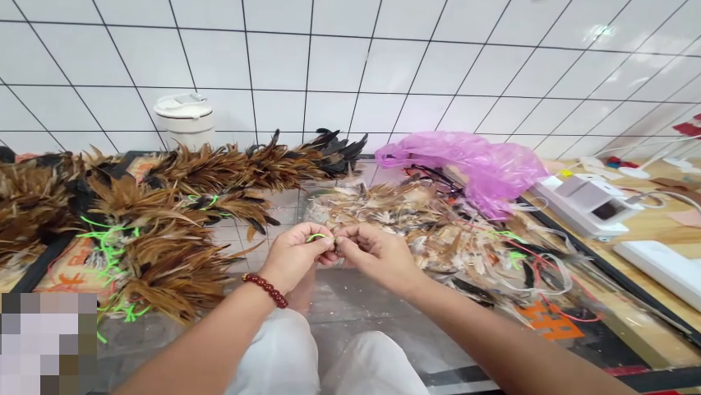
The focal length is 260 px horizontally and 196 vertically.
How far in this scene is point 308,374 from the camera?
376mm

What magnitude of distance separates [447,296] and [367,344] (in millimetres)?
370

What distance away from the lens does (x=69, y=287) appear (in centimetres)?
24.2

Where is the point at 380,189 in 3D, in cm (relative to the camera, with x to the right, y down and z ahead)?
(4.7, -1.7, 47.9)

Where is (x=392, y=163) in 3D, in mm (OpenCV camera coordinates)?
(85, -95, 612)

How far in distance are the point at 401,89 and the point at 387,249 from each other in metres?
0.438

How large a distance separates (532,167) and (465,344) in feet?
1.443

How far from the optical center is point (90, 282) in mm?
251

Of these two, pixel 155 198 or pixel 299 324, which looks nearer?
pixel 155 198

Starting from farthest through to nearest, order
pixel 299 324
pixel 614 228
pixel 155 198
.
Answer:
pixel 614 228
pixel 299 324
pixel 155 198

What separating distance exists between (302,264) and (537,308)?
0.310 m

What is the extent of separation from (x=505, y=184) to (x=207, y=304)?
52.3cm

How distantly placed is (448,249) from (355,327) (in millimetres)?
845

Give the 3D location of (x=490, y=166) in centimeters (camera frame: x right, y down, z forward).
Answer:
(23.7, -6.5, 52.3)

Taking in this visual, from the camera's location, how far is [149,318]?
22.8 centimetres

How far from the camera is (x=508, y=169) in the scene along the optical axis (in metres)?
0.529

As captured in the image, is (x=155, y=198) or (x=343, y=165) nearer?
(x=155, y=198)

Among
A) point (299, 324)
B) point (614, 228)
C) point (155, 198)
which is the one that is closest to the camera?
point (155, 198)

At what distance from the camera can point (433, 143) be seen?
1.788 feet

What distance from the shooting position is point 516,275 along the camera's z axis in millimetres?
399

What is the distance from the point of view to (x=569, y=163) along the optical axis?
0.830 meters

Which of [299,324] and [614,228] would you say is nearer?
[299,324]

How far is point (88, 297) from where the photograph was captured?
0.706 feet
